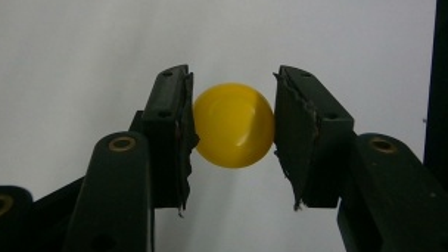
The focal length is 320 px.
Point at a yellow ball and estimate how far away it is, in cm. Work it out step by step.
Pixel: (235, 120)
Edges: (230, 83), (239, 166)
Size in the image = sqrt((239 - 230)^2 + (166 - 83)^2) = 83 px
Actual size: about 2.4 cm
Depth = focal length * actual size / size in the image = 320 * 2.4 / 83 = 9.3 cm
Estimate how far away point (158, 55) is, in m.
0.22
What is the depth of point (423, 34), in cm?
21.4
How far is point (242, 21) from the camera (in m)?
0.22
